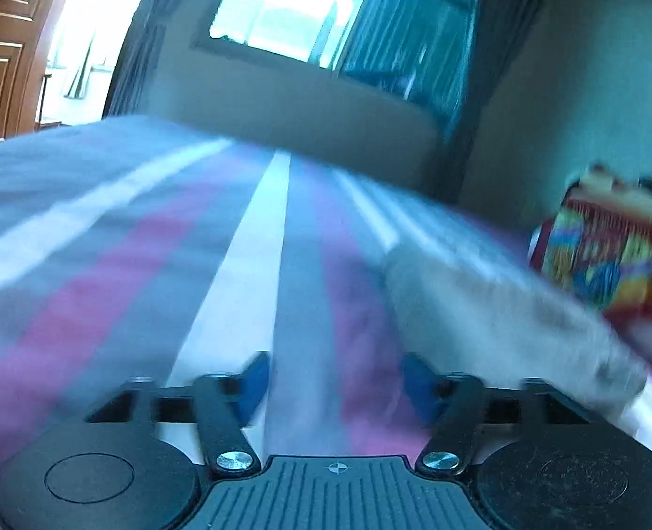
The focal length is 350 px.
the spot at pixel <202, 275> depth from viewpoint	0.28m
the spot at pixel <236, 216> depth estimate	0.43m
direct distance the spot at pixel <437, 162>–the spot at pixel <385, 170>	0.33m
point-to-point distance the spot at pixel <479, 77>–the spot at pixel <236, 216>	2.05m
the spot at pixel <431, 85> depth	2.07m
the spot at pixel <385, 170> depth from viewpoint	1.99m
